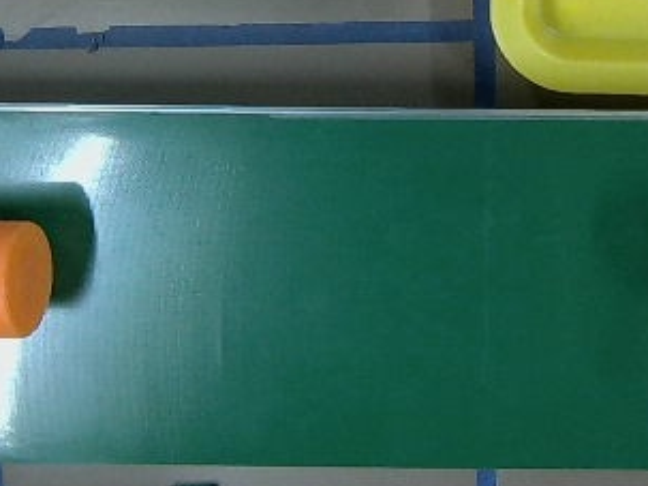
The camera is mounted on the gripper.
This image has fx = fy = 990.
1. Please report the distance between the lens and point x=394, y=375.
41.6 centimeters
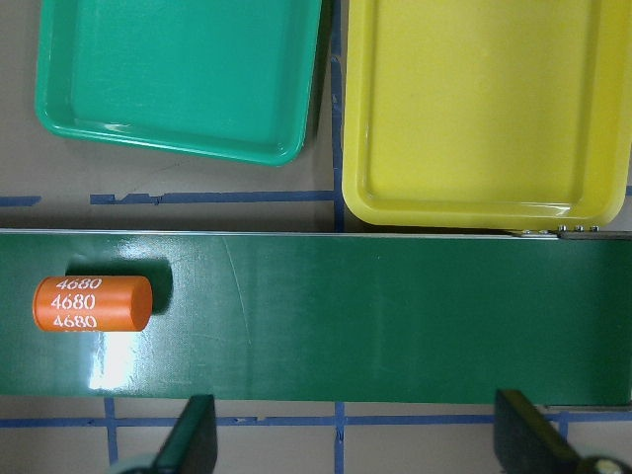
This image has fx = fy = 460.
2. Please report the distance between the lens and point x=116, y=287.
37.4 centimeters
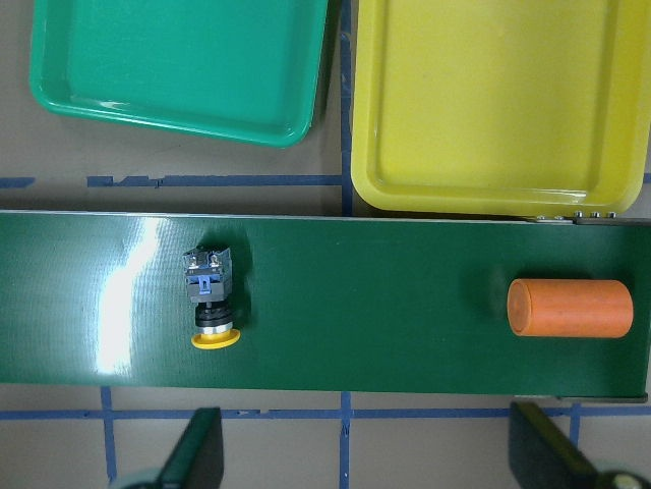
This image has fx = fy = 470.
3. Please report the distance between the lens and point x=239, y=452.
49.0 centimeters
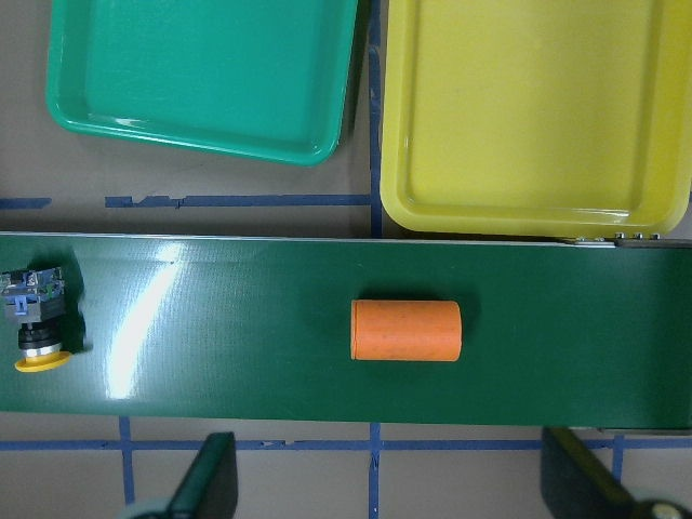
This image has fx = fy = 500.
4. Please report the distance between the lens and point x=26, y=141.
45.7 centimeters
